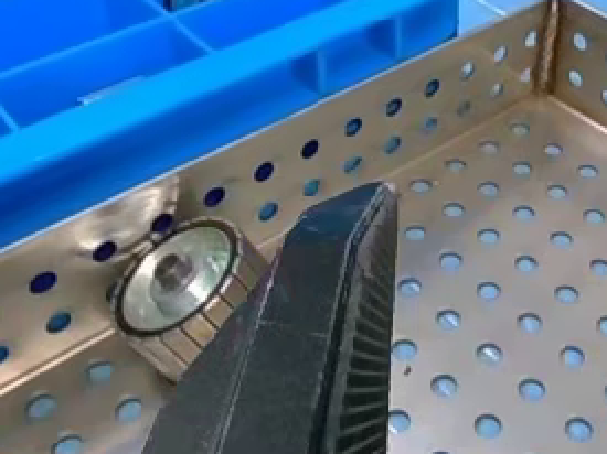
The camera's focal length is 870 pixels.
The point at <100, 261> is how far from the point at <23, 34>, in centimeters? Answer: 11.7 cm.
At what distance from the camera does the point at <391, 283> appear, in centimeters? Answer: 8.5 cm.
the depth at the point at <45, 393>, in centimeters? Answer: 21.2 cm.
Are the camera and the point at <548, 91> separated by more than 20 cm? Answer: Yes.
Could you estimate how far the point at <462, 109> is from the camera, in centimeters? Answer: 26.7 cm.
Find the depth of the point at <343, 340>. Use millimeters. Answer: 68 mm.
